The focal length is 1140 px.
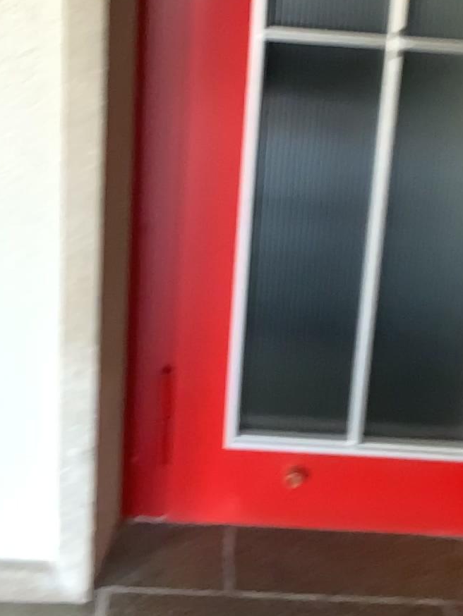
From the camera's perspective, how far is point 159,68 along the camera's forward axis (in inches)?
84.2

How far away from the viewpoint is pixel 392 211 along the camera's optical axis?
2.23 metres

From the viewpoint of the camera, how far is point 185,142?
220cm

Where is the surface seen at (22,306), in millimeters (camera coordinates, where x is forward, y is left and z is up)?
(2063, 373, 4)

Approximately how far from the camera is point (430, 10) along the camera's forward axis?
6.92 ft

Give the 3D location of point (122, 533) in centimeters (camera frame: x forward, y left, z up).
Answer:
(243, 22, -46)

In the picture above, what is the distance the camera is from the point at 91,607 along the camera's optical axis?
2227mm

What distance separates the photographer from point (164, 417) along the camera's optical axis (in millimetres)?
2413

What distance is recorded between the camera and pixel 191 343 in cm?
235

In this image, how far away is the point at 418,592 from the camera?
2328mm

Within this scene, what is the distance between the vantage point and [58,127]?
1.92 metres

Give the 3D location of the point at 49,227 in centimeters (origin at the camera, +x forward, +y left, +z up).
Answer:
(200, 32, 14)
